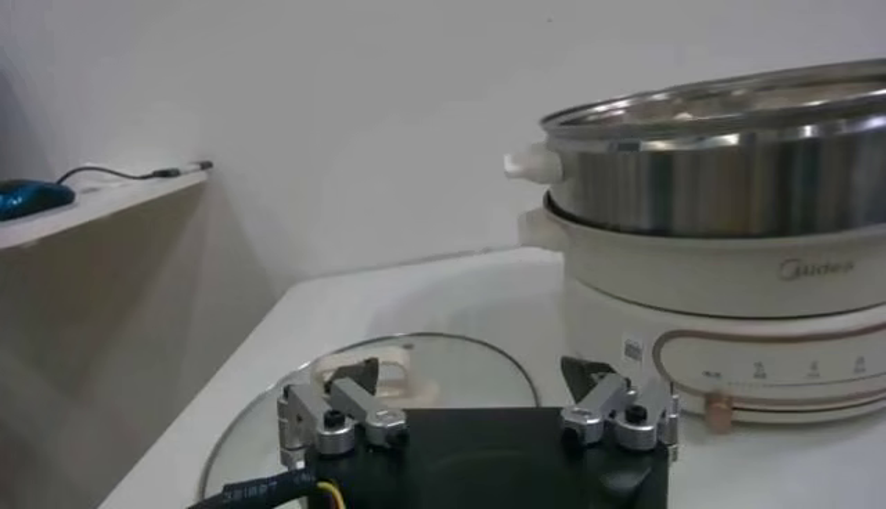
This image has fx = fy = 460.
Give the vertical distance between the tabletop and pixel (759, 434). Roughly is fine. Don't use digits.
zero inches
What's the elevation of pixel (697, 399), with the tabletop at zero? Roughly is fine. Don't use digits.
one inch
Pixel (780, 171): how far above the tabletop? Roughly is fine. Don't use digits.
seven inches
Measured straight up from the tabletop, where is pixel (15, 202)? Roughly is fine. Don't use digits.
nine inches
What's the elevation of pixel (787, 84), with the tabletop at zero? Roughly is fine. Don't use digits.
eight inches
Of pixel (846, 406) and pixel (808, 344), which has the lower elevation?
pixel (846, 406)
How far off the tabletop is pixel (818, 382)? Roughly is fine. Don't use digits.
two inches
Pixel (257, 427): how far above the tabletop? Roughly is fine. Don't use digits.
zero inches
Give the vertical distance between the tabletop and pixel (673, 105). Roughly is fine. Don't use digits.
eight inches
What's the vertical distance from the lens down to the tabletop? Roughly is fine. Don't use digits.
ten inches
